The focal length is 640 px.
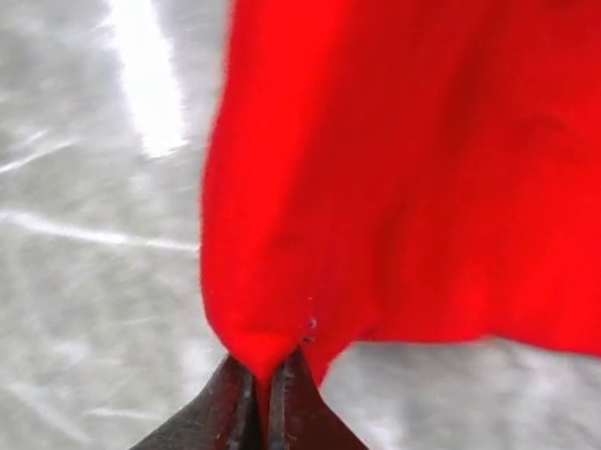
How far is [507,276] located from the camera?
240 mm

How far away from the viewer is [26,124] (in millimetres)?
271

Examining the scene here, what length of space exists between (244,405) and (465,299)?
0.516ft

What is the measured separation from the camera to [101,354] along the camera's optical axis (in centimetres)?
27.1

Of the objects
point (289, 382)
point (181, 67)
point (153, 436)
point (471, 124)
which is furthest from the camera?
point (181, 67)

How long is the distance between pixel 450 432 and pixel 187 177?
15.0cm

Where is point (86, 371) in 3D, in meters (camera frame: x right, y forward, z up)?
(-0.093, 0.272, -0.064)

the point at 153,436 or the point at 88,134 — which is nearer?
the point at 153,436

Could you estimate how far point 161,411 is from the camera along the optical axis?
0.269 metres

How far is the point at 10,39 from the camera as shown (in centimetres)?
27.0

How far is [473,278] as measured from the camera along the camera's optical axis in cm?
24.1

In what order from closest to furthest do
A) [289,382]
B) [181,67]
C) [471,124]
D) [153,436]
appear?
[153,436] → [289,382] → [471,124] → [181,67]

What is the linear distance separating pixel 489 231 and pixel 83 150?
0.167 meters

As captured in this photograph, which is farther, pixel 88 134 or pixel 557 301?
pixel 88 134

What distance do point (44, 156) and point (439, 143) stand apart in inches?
6.38

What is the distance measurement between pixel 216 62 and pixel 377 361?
13.7 centimetres

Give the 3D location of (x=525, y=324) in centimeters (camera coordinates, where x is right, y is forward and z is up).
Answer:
(8.6, 24.2, -3.8)

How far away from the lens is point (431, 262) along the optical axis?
24.0cm

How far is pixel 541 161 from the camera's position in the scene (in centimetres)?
23.8

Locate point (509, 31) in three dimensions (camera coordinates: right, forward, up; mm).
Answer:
(74, 235, 69)

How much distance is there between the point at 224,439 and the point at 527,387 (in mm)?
198

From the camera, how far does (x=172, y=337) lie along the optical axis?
0.267 m

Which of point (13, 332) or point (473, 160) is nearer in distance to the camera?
point (473, 160)
